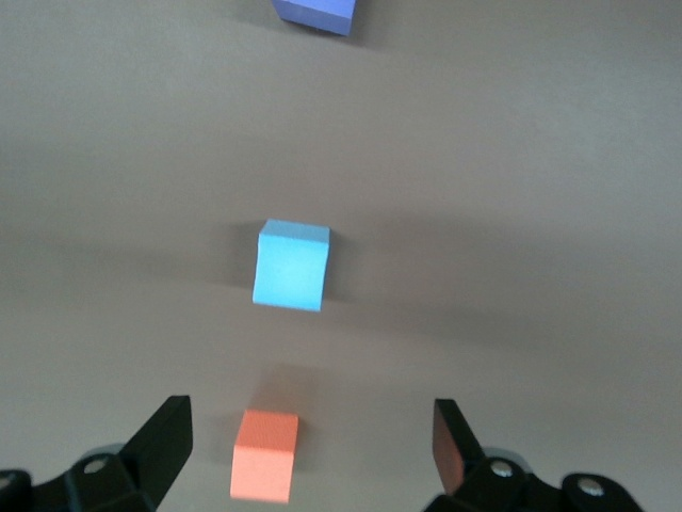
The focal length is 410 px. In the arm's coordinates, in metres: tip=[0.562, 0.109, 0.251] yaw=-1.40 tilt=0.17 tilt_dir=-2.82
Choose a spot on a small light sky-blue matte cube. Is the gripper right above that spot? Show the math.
Small light sky-blue matte cube: pixel (292, 248)
Where the gripper would land: (322, 264)
Gap right in the image: about -0.024 m
Gap up in the image: about 0.015 m
Image right, in the arm's axes = (cos(yaw), sin(yaw)) = (cos(-1.40), sin(-1.40)) = (0.170, -0.985)
Image up, in the arm's axes = (-sin(yaw), cos(yaw)) = (0.985, 0.170)
Move = gap right * image right + gap up * image up = -0.024 * (0.170, -0.985) + 0.015 * (0.985, 0.170) = (0.011, 0.026) m
Target = tip + move = (0.562, 0.109) + (0.011, 0.026) = (0.573, 0.135) m
Length of the move = sqrt(0.011^2 + 0.026^2) = 0.028 m
Lined up (within 0.02 m)? 0.028 >= 0.02, so no
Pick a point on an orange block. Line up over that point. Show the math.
Orange block: pixel (266, 437)
Where the gripper would land: (322, 264)
Gap right in the image: about -0.063 m
Gap up in the image: about -0.197 m
Image right, in the arm's axes = (cos(yaw), sin(yaw)) = (cos(-1.40), sin(-1.40)) = (0.170, -0.985)
Image up, in the arm's axes = (-sin(yaw), cos(yaw)) = (0.985, 0.170)
Move = gap right * image right + gap up * image up = -0.063 * (0.170, -0.985) + (-0.197) * (0.985, 0.170) = (-0.205, 0.029) m
Target = tip + move = (0.562, 0.109) + (-0.205, 0.029) = (0.357, 0.138) m
Length of the move = sqrt((-0.205)^2 + 0.029^2) = 0.207 m
Lined up already (within 0.02 m)? 0.207 >= 0.02, so no
